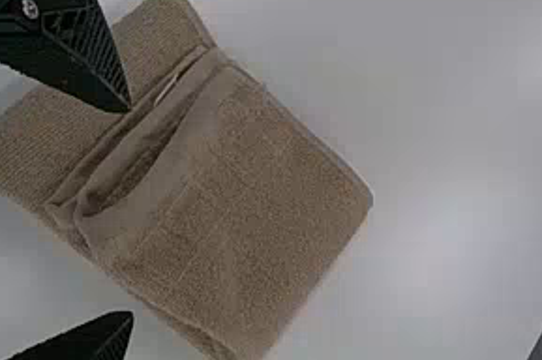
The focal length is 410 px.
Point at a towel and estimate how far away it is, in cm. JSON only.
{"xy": [190, 188], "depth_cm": 27.3}
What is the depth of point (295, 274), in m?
0.303
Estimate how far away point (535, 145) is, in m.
0.465
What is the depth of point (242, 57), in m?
0.319
